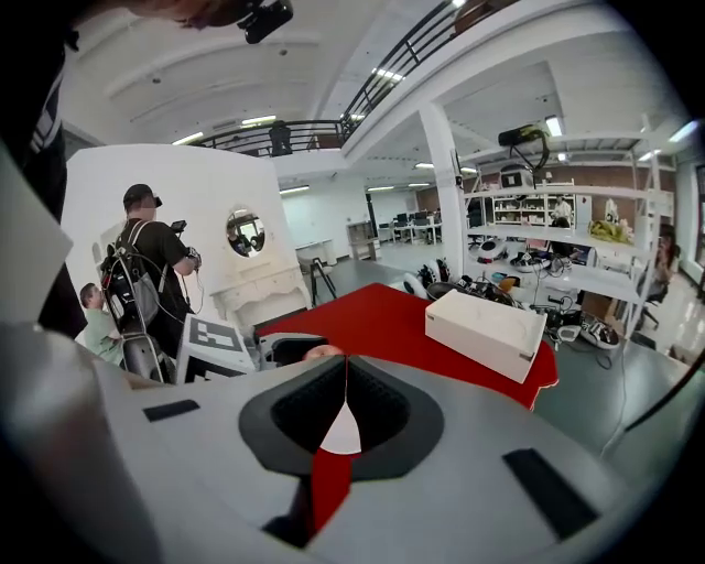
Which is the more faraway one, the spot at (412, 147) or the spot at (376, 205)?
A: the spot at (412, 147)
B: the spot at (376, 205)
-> B: the spot at (376, 205)
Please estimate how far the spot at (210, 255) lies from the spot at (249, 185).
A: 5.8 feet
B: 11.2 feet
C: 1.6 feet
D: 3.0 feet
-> D: 3.0 feet
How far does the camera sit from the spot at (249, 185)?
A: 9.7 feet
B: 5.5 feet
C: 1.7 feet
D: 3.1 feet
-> B: 5.5 feet
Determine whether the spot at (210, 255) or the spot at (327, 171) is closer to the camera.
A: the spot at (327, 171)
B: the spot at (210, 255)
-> B: the spot at (210, 255)
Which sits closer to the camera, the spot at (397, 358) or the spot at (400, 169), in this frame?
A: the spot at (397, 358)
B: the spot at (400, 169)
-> A: the spot at (397, 358)
